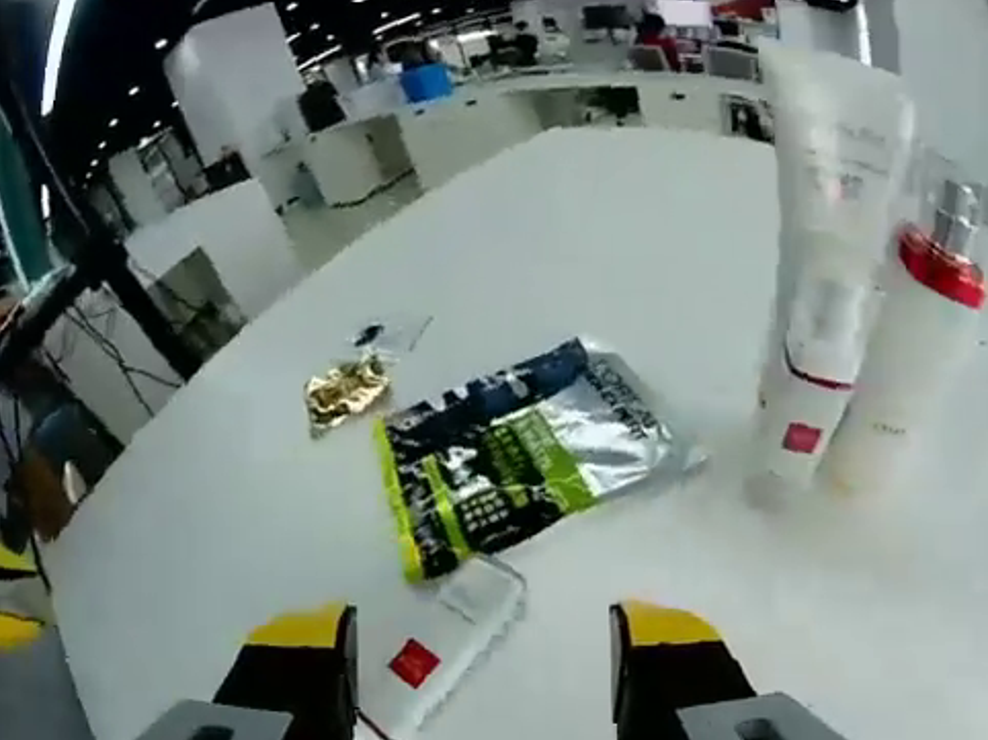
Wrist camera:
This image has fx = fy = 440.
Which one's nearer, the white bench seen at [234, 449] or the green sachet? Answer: The green sachet.
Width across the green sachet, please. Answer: 147 millimeters.
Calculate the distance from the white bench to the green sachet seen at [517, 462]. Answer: 210 millimeters.
